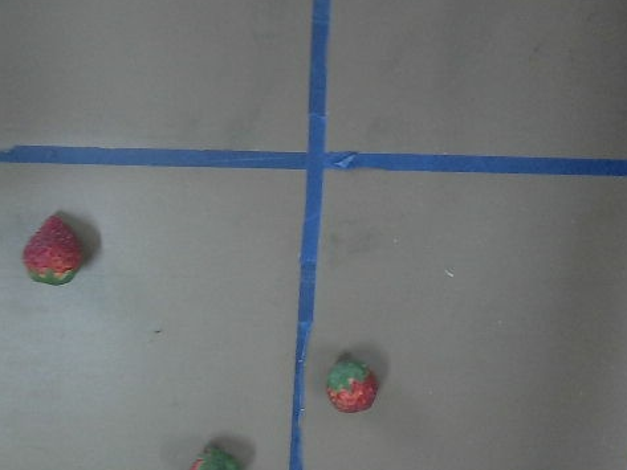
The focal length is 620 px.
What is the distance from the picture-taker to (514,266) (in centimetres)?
39.3

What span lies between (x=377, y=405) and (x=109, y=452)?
0.598ft

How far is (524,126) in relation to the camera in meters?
0.372

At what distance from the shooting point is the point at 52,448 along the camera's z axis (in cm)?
39.4

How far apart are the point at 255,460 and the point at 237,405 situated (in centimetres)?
4.3

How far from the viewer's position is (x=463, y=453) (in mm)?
423

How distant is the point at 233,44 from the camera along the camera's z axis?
13.59 inches

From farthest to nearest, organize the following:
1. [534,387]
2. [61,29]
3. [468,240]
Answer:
[534,387]
[468,240]
[61,29]

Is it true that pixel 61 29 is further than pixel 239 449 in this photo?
No

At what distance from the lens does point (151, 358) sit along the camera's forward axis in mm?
385

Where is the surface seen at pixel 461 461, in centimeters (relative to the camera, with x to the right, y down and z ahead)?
(10.3, 15.7, 42.5)

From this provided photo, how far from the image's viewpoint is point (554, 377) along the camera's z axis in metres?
0.415

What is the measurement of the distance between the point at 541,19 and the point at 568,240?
0.132 metres

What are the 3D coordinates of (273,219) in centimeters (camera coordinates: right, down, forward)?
(-2.4, -0.9, 37.1)

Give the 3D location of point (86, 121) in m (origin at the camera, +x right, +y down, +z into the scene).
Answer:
(-0.129, -0.065, 0.347)

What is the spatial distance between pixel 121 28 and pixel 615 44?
277 mm

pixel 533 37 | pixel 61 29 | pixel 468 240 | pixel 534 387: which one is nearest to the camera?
pixel 61 29

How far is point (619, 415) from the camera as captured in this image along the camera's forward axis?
0.426m

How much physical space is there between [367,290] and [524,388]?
12.9cm

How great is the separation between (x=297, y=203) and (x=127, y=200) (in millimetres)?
101

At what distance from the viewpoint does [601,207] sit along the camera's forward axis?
38.8cm

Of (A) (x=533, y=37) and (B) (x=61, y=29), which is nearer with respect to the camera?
(B) (x=61, y=29)
